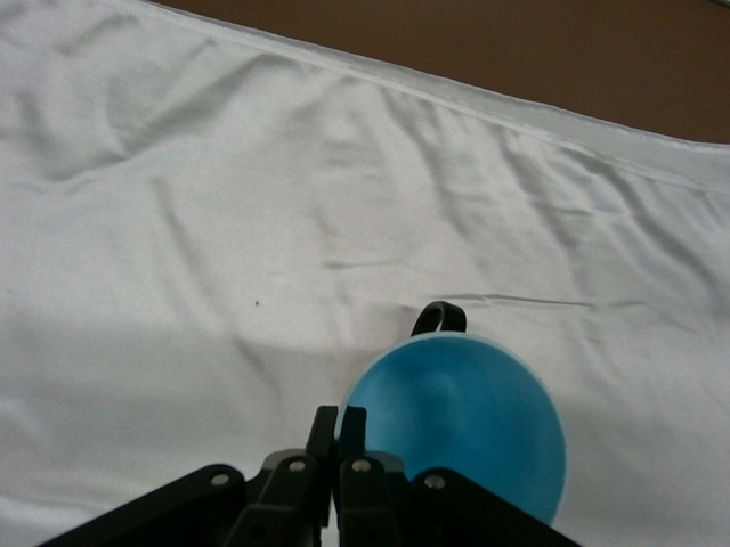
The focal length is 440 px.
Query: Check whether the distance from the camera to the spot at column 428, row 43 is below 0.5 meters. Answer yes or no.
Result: Yes.
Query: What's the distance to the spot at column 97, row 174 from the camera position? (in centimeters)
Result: 30.3 centimeters.
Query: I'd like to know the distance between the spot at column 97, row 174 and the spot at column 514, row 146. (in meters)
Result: 0.317 meters.
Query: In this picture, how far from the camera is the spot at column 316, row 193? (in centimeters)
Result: 33.1 centimeters.
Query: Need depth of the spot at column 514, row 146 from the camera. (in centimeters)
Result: 36.6 centimeters.
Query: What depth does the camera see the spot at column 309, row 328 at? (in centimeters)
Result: 32.0 centimeters.
